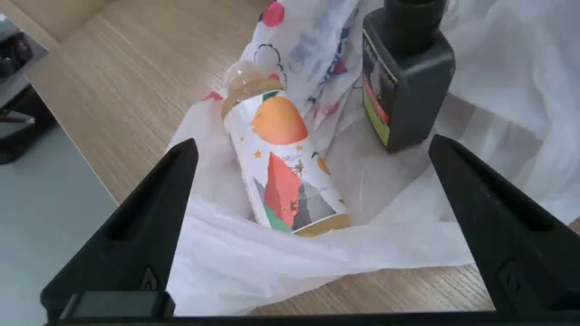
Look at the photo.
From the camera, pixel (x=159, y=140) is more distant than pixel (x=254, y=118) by 0.080 m.
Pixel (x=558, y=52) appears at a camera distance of 0.170 m.
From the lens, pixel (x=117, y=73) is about 0.360 m away.
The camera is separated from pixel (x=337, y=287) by 0.211 m.
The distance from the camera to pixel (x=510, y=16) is 0.187 m.
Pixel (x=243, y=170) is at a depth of 0.221 m.
